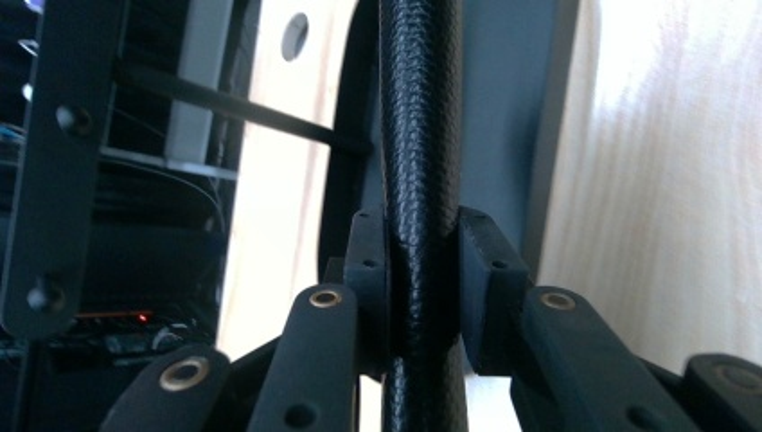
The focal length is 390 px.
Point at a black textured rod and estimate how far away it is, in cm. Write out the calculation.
Pixel: (423, 135)
Edge pixels: (385, 216), (455, 215)
Size in pixels = √((455 − 385)² + (216 − 215)²) = 70 px
Real size ≈ 1.7 cm
Distance from the camera = focal length × real size / size in pixels = 390 × 1.7 / 70 = 9.5 cm
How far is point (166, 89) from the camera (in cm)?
19.7
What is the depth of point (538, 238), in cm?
19.6
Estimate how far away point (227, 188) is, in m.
1.761
